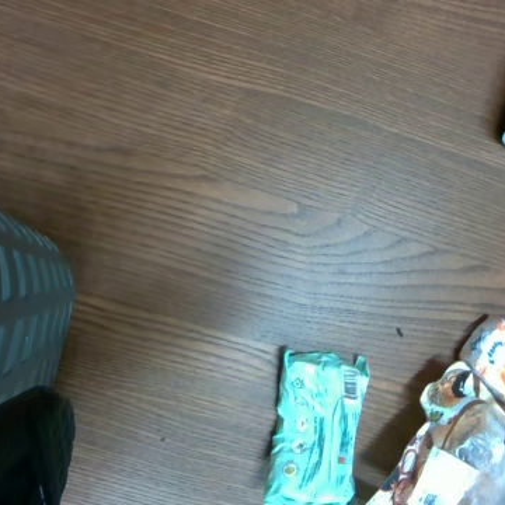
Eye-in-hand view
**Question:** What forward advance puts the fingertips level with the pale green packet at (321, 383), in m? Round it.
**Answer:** Still 0.21 m.

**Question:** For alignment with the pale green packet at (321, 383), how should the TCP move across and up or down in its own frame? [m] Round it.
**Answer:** To line the gripper up with the pale green packet at (321, 383) in its own frame, it should move 0.03 m right and 0.18 m down.

